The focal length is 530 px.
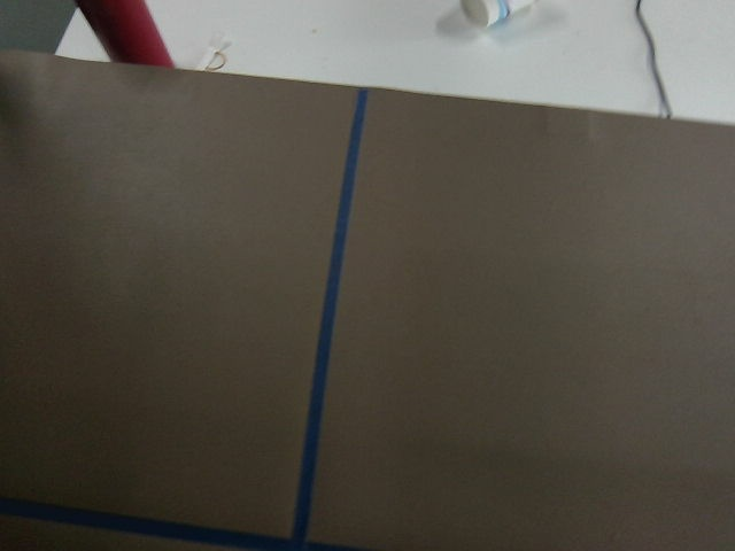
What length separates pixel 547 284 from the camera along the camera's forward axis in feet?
1.42

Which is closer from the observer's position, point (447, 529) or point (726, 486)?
point (447, 529)

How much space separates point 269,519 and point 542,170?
361 mm

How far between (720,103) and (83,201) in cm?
72.4

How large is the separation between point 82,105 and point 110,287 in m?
0.18

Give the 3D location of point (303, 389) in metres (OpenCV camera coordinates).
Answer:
(-0.046, 0.080, 0.384)

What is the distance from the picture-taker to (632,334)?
0.42 metres

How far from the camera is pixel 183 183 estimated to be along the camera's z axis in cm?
44.5

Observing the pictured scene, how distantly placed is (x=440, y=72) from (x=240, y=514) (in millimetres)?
545

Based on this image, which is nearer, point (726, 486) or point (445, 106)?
point (726, 486)

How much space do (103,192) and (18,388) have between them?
6.44 inches

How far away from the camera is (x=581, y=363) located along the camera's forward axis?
0.41 meters

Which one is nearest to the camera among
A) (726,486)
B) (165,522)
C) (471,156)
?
(165,522)

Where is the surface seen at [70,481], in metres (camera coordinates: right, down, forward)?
(-0.195, 0.133, 0.349)

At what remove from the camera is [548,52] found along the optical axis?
68.9cm

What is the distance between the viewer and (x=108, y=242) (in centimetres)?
41.9

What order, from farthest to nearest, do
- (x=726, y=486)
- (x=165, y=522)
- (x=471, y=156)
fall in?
(x=471, y=156) > (x=726, y=486) > (x=165, y=522)

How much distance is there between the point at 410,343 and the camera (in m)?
0.40

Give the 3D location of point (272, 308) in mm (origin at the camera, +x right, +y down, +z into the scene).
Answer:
(-73, 23, 407)

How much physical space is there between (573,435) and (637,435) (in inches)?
1.90

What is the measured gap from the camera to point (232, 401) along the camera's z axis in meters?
0.38

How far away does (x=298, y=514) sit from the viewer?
350 millimetres

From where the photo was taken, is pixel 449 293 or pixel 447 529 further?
pixel 449 293
